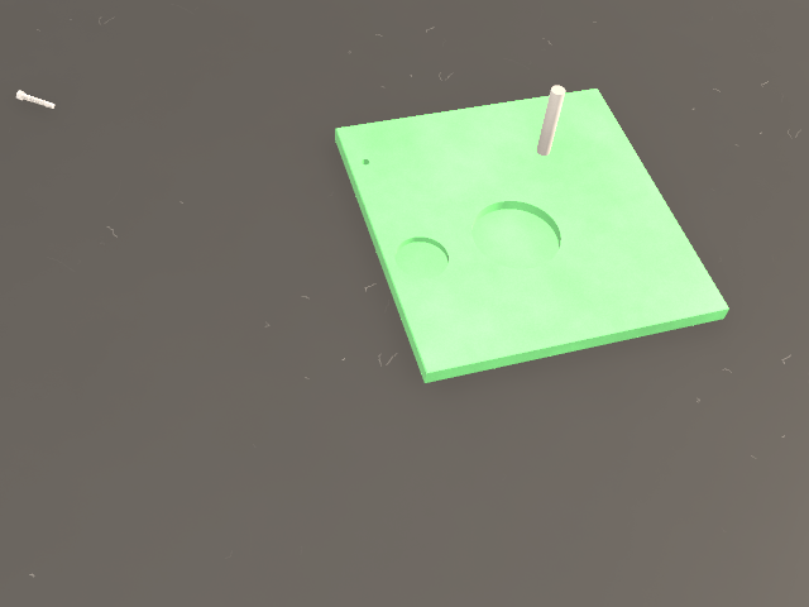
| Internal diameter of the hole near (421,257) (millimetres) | 27 |
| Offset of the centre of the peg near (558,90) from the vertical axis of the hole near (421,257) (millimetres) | 104 |
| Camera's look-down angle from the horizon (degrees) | 52 |
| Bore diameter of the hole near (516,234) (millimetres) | 45 |
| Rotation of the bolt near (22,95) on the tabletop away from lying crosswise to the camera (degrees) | 21 |
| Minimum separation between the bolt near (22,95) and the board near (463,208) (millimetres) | 153 |
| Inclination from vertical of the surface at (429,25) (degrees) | 90 |
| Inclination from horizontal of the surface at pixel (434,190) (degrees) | 0 |
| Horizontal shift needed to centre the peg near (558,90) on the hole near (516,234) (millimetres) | 64 |
